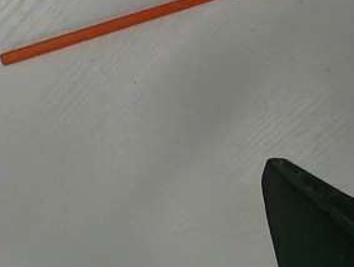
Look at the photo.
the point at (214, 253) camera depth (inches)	12
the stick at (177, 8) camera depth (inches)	10
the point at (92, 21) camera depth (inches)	10
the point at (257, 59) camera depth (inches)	10
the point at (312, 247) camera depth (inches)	4
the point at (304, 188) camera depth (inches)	5
